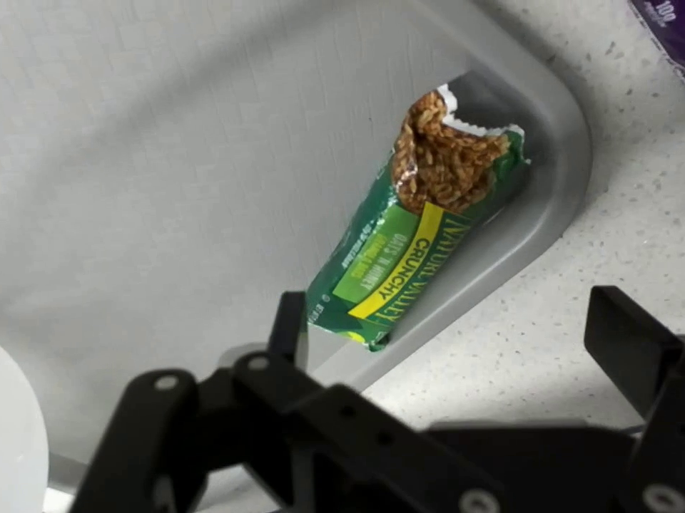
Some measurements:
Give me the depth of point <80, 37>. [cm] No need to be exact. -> 18 centimetres
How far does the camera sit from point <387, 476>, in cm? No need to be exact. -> 8 centimetres
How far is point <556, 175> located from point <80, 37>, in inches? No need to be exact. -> 7 inches
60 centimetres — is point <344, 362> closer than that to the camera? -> yes
